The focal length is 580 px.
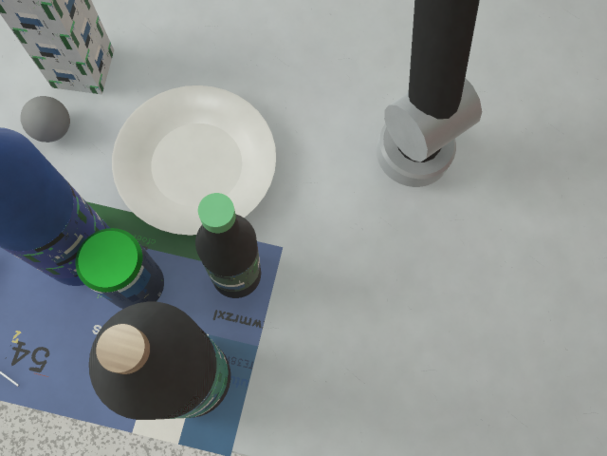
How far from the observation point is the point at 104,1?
809 millimetres

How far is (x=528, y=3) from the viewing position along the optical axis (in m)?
0.836

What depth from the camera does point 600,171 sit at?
0.758 meters

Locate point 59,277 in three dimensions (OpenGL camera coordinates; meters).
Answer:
(-0.273, -0.056, -0.645)

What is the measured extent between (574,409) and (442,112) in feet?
1.226

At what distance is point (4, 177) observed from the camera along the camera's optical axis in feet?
1.477

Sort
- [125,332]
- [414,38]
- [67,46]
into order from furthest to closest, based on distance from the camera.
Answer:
[67,46] > [414,38] > [125,332]

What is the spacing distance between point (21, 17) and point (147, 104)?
0.169m

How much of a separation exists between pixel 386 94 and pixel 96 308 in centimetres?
46.1

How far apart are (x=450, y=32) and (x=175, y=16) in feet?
1.445

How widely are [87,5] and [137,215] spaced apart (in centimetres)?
25.4

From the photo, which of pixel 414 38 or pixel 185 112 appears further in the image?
pixel 185 112

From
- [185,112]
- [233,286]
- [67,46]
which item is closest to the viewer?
[233,286]

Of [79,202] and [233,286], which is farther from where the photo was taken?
[233,286]

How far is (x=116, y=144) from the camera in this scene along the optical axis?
717 millimetres

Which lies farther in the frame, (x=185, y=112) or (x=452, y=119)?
(x=185, y=112)

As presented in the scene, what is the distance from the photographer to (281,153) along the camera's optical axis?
749mm

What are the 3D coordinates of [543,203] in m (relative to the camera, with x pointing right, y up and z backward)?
(0.309, 0.031, -0.741)

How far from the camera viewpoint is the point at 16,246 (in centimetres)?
52.4

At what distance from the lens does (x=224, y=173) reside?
733mm

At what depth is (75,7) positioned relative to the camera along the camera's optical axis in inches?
25.60

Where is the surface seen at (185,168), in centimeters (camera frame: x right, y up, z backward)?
(-15.0, 7.5, -73.3)

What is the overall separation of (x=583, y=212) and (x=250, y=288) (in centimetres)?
43.6
